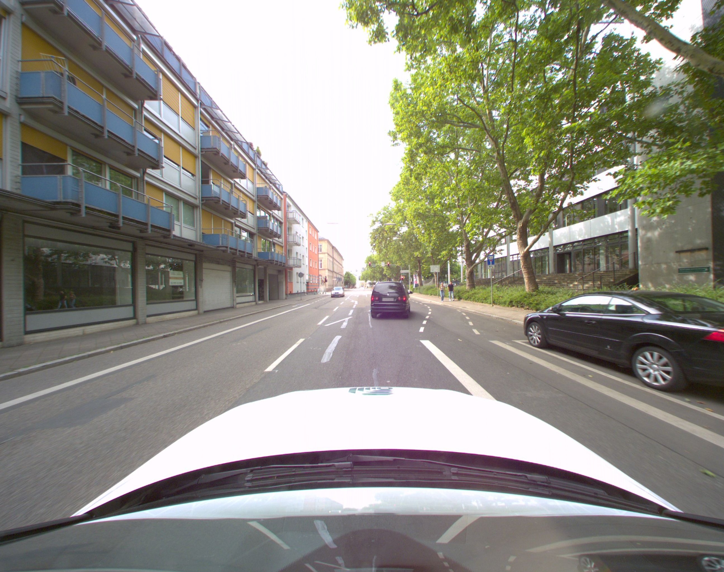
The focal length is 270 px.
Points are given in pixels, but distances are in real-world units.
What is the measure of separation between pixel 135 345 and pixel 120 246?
4.69 meters

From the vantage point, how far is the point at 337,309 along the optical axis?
17.4m

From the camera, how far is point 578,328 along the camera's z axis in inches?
212

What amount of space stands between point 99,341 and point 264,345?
5197 mm

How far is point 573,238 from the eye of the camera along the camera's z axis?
27270mm

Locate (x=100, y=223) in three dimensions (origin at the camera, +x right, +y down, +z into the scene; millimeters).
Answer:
(-8463, -1904, 8594)

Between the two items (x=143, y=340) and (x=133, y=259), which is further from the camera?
(x=133, y=259)

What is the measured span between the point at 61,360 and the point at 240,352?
3919 millimetres

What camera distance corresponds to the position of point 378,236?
38.9m

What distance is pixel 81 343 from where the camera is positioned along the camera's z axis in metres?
7.75

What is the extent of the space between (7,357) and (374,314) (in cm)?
1061

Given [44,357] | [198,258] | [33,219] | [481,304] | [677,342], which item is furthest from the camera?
[481,304]

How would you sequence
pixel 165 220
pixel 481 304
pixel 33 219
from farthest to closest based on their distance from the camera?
pixel 481 304 → pixel 165 220 → pixel 33 219

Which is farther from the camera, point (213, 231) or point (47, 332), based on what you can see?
point (213, 231)

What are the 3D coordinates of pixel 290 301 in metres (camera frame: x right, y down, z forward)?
(-8.12, 1.77, 28.74)

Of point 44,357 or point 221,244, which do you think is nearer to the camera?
point 44,357

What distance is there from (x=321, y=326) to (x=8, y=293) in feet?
27.4

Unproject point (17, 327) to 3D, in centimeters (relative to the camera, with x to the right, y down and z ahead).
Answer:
(-924, 111, 716)

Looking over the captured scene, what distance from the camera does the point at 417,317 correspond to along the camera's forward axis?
12.7 metres

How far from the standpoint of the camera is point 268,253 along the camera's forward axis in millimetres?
23377

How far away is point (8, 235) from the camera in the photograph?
7024 mm

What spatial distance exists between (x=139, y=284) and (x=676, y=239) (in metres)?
25.6

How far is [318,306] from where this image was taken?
22.0 metres
